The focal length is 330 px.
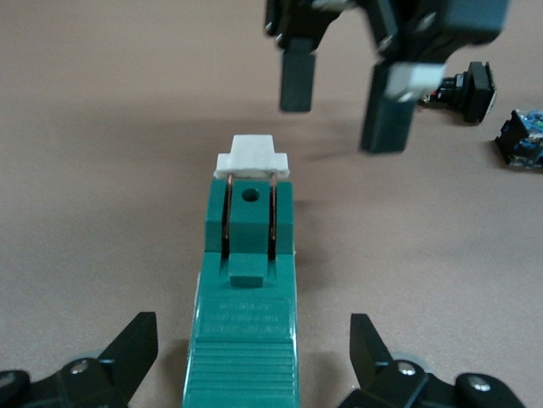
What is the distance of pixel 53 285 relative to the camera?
0.17 metres

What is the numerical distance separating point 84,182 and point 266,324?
163 mm

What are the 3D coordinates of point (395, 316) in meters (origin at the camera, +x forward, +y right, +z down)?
(0.170, 0.063, 0.056)

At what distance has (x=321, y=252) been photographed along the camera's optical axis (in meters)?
0.19

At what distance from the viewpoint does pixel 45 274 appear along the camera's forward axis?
174 mm

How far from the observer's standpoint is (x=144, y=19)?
0.39m

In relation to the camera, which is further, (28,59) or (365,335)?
(28,59)

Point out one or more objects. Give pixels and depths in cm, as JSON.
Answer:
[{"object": "white toggle", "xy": [251, 157], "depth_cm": 17.3}]

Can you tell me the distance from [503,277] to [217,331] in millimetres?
165

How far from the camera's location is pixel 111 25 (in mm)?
377

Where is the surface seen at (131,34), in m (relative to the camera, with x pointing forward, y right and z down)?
(0.365, -0.160, -0.194)

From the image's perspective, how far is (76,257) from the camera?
0.18 meters

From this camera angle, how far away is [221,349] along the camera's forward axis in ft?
0.41

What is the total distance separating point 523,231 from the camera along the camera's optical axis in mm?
211

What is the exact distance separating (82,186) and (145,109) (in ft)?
0.30

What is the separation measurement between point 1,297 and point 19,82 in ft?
0.73

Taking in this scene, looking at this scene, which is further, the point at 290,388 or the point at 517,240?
the point at 517,240

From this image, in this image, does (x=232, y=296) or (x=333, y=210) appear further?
(x=333, y=210)
